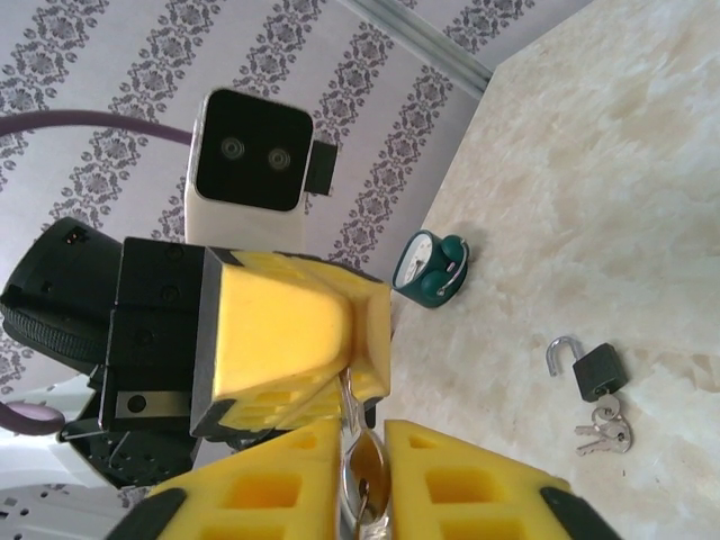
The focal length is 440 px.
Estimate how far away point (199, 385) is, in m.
0.12
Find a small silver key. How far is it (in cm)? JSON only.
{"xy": [609, 429], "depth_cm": 27.5}
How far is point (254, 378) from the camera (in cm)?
10.1
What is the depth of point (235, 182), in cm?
17.1
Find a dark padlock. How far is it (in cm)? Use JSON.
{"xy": [596, 368], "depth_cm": 29.4}
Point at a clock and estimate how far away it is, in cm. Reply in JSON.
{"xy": [430, 268], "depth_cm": 51.0}
